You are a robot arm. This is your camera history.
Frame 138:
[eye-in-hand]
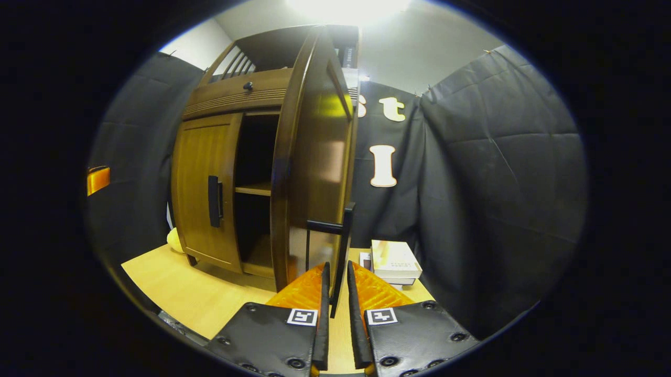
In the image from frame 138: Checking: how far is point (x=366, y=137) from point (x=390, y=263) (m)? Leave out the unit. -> 0.915
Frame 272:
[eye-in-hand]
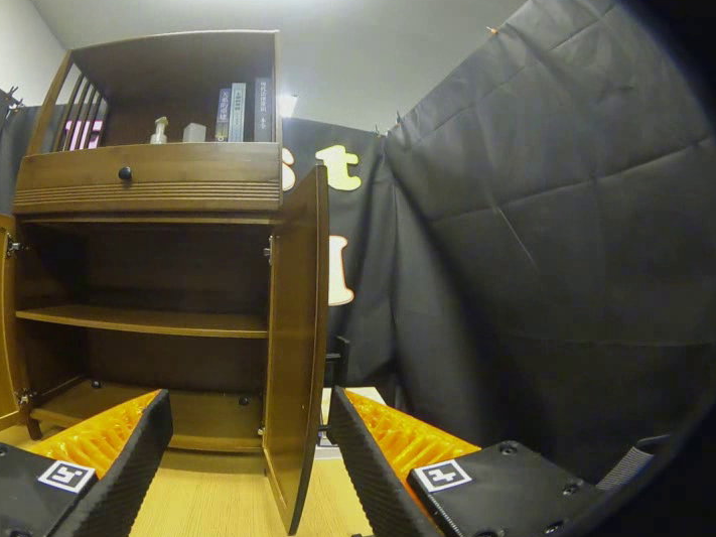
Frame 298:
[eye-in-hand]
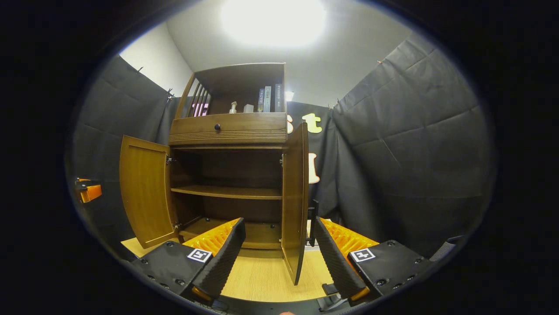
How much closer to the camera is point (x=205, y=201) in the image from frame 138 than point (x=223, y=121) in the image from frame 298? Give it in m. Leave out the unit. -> 0.184
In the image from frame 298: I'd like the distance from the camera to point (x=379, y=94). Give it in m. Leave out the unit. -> 0.630
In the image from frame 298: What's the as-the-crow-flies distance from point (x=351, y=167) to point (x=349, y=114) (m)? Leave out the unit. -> 0.527
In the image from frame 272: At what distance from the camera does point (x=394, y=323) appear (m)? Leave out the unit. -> 1.330
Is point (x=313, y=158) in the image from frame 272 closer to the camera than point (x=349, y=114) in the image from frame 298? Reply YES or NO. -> NO
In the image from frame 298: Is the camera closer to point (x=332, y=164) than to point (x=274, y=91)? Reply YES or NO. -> NO
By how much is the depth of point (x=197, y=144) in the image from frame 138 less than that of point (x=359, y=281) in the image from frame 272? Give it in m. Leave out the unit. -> 1.036
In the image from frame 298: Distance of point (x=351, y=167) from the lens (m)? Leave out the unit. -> 1.053
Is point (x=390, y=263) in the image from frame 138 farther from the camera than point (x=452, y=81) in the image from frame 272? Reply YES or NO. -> NO
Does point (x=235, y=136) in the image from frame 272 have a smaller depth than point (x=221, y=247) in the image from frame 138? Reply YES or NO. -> NO
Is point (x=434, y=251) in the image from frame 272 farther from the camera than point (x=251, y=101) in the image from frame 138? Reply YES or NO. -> YES
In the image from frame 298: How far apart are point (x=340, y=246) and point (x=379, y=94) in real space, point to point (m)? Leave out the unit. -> 0.979
